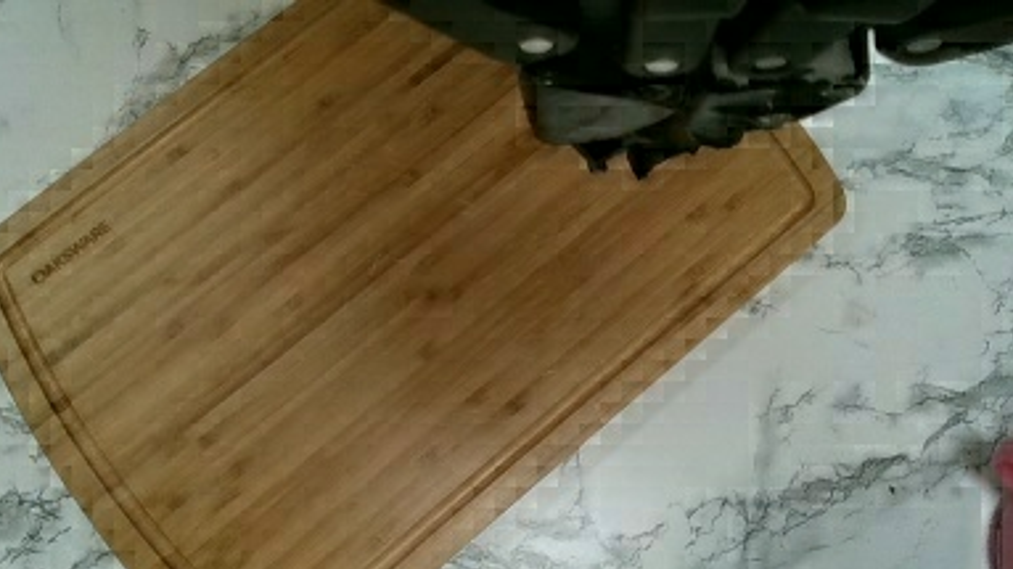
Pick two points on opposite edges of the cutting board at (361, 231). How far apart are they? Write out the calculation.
Actual size: about 29.3 cm
Opposite edges: (216, 64), (559, 460)
Size in pixels = sqrt((559 - 216)^2 + (460 - 64)^2) = 524 px
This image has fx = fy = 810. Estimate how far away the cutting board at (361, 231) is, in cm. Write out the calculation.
Distance = focal length * actual size / size in pixels = 810 * 29.3 / 524 = 45.3 cm
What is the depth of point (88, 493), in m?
0.421
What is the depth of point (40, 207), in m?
0.456
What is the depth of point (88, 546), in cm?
41.7
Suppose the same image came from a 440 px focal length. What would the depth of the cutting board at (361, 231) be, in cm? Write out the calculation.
Distance = focal length * actual size / size in pixels = 440 * 29.3 / 524 = 24.6 cm
